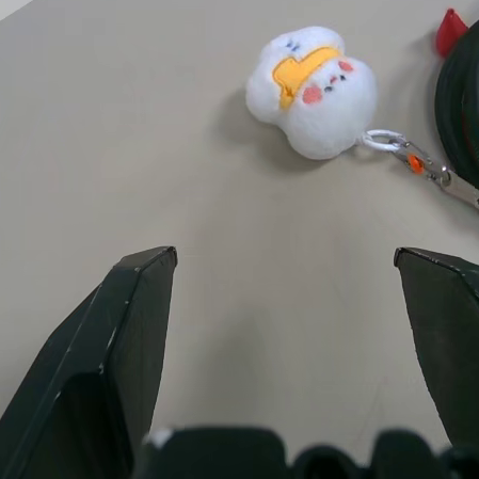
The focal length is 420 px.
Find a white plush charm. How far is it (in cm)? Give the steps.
Position in the image: (310, 90)
Opposite edges: (285, 132), (348, 56)
Apparent span = √((348 - 285)² + (132 - 56)²) = 99 px
True span ≈ 4.3 cm
Distance from the camera = focal length · true span / apparent span = 420 · 4.3 / 99 = 18.2 cm
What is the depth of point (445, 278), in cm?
8.0
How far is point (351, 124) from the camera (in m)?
0.181
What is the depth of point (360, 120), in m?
0.182
